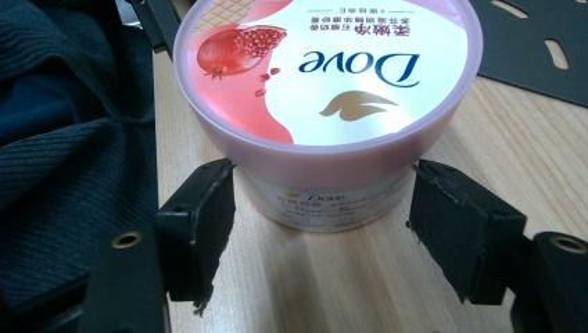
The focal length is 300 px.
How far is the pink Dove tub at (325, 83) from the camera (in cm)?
7.2
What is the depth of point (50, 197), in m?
0.164
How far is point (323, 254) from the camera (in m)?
0.130
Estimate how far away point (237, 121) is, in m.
0.072
